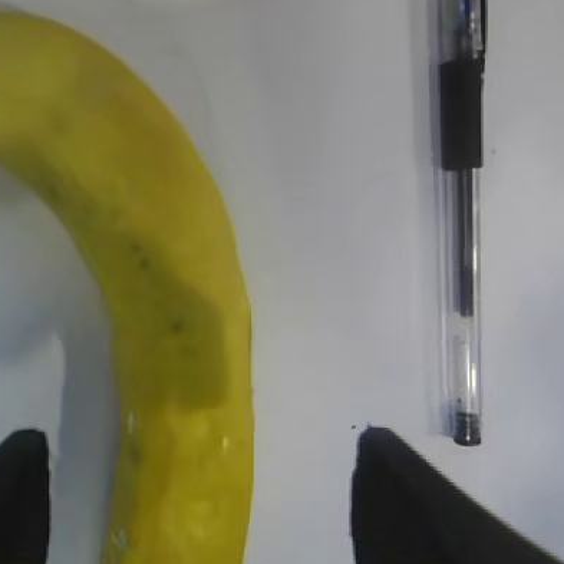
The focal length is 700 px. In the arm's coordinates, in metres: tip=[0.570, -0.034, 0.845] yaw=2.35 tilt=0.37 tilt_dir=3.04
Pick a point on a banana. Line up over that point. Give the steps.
Banana: pixel (160, 302)
Going straight down, the gripper lands at: (157, 420)
Gap right in the image ≈ 0.001 m
Gap up in the image ≈ 0.026 m
Image right, in the arm's axes = (cos(yaw), sin(yaw)) = (cos(2.35), sin(2.35)) = (-0.703, 0.711)
Image up, in the arm's axes = (-sin(yaw), cos(yaw)) = (-0.711, -0.703)
Move = gap right · image right + gap up · image up = 0.001 · (-0.703, 0.711) + 0.026 · (-0.711, -0.703) = (-0.019, -0.018) m
Target = tip + move = (0.570, -0.034) + (-0.019, -0.018) = (0.551, -0.052) m
Length of the move = √((-0.019)² + (-0.018)²) = 0.026 m
Lined up before the move (within 0.02 m)? 0.026 ≥ 0.02, so no
